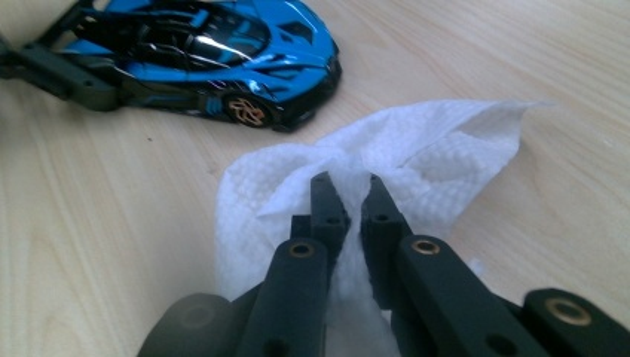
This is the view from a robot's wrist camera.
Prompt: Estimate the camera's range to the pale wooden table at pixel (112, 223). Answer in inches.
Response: approx. 5.5 in

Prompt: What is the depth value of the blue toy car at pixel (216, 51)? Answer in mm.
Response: approx. 148 mm

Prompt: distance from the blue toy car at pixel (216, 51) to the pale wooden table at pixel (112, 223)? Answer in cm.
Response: approx. 8.9 cm

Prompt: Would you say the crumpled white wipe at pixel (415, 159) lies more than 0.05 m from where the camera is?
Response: yes

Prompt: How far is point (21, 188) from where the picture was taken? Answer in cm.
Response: approx. 15.8 cm

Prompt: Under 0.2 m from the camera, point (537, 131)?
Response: yes

